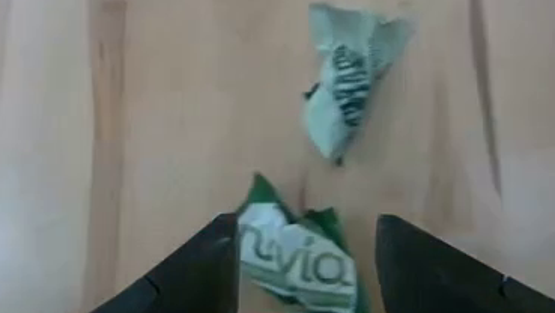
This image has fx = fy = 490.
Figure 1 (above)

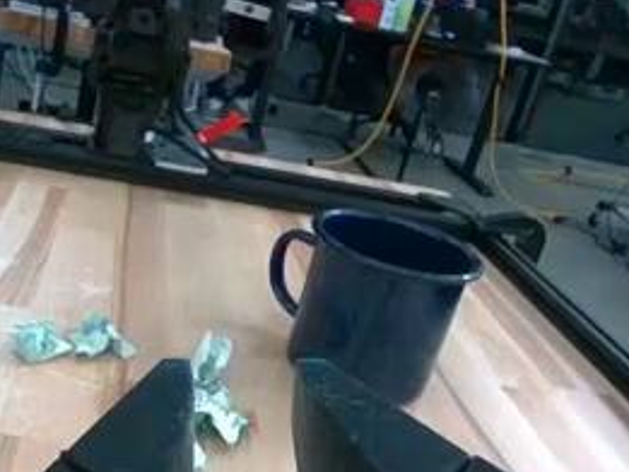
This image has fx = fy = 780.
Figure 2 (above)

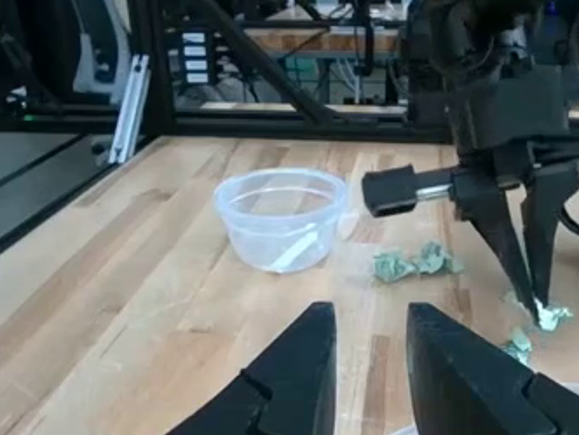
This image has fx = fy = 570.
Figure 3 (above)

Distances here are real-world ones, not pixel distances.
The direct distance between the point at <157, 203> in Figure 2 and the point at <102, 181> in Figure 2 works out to 61 millimeters.
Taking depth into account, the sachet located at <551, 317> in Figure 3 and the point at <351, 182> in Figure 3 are 307 millimeters apart.
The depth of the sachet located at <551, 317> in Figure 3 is 366 millimeters.
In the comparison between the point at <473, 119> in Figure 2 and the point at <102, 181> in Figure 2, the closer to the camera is the point at <102, 181> in Figure 2.
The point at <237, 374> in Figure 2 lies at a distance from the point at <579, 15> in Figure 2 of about 4511 millimeters.
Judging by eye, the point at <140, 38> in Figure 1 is 199 millimeters from the camera.
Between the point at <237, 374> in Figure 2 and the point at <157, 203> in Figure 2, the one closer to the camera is the point at <237, 374> in Figure 2.
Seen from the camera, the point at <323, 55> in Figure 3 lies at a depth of 1774 millimeters.
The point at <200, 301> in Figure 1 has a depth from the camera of 68 millimeters.
